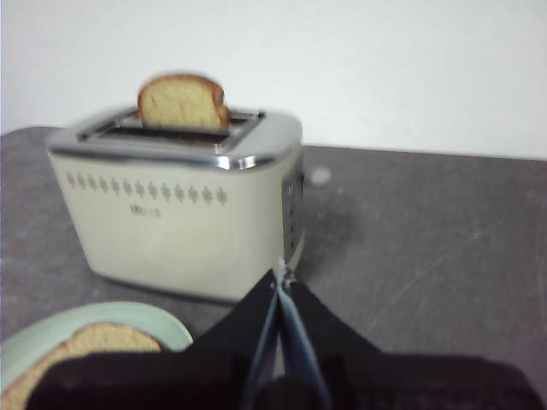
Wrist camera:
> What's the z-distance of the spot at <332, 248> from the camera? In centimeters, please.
50.1 cm
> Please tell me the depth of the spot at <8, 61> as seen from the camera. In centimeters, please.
91.0 cm
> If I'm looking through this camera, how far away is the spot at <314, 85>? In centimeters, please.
75.7 cm
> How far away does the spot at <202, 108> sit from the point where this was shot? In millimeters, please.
394 mm
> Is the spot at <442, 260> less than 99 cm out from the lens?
Yes
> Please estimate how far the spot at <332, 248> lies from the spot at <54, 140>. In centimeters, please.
33.8 cm
